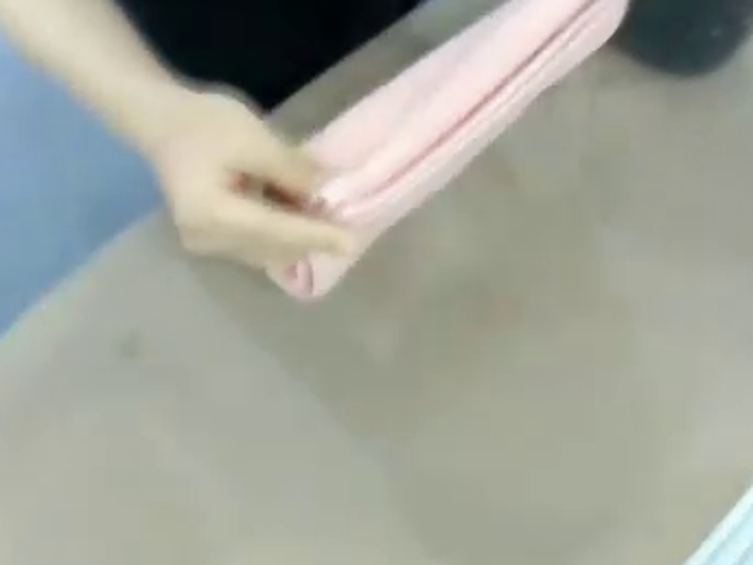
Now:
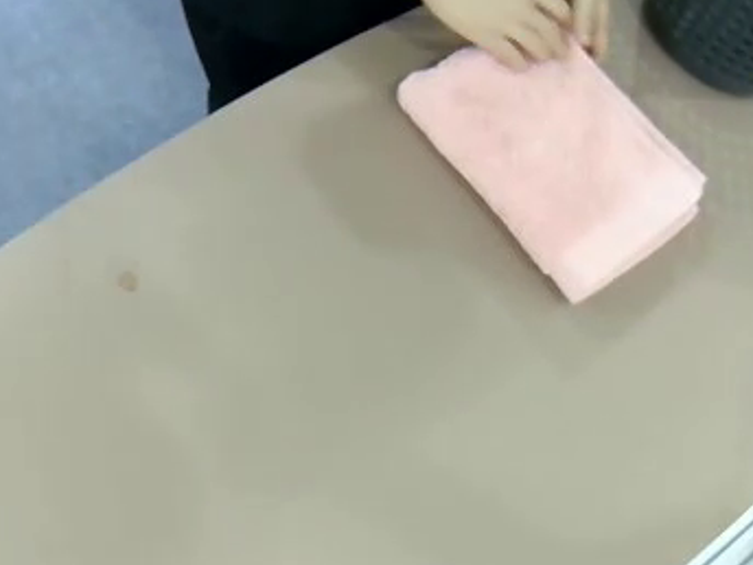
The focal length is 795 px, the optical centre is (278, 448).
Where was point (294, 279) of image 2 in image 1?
[285, 318]
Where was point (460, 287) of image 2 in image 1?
[445, 304]
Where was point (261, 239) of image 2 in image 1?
[249, 285]
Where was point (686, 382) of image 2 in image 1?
[678, 362]
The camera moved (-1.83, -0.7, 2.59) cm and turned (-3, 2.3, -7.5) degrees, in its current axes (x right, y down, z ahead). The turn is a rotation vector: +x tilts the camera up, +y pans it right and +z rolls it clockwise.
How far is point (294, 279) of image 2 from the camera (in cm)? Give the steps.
Match in image 1: (285, 318)
Lens distortion: small
Corrected for the turn = (285, 318) rotated by (3, -2.3, 7.5) degrees = (273, 275)
Disparity in x = 273 - 294 = -21 px
Pixels from centre = 273 - 278 = -5 px
Depth = (focal length × move right - pixels from centre × move ahead) / disparity = (795 × (-1.83) - (-5) × 2.59) / (-21) = (-1454.85 - (-12.95)) / (-21) = -1441.9 / (-21) = 68.7 cm
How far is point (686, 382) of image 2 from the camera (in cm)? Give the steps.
Match in image 1: (678, 362)
Lens distortion: too large to triangulate
Depth by eye ≈ 67.9 cm
